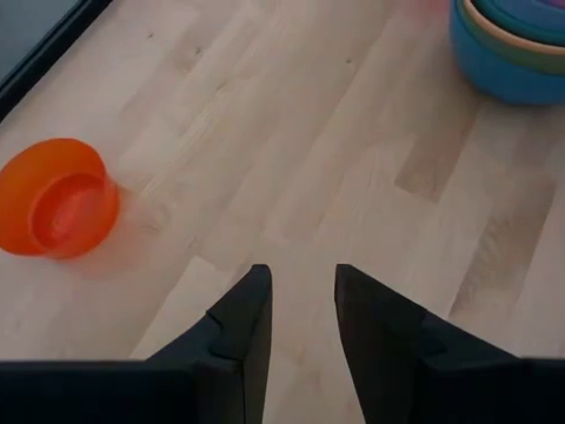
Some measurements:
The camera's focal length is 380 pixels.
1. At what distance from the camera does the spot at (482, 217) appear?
approximately 342 mm
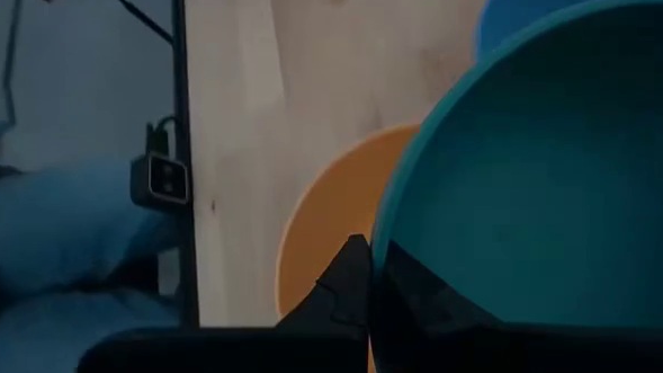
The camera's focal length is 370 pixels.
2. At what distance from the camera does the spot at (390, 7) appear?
approximately 337 mm
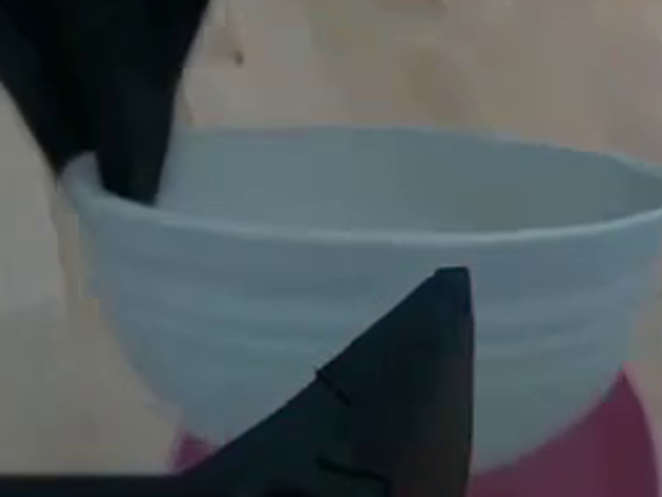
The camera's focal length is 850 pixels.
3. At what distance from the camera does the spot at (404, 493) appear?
approximately 68 mm
